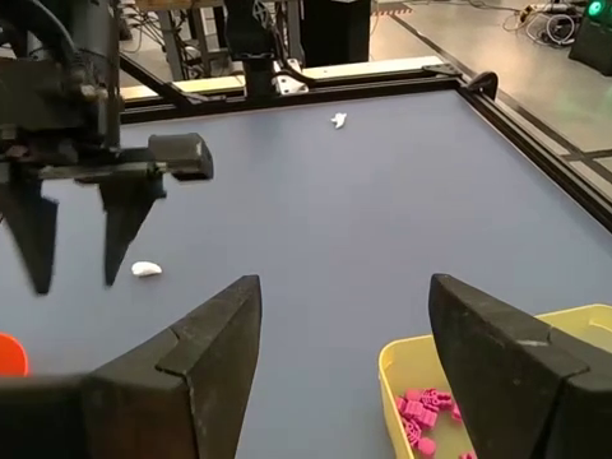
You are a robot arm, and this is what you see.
* **forward distance from fingertips along the approach axis to the yellow tray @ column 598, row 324:** 6.5 inches
* **the yellow tray vertical displacement from TCP boresight, wrist camera:** down: 4.7 inches
* **the yellow tray offset left or right of the fingertips:** right: 8.1 inches
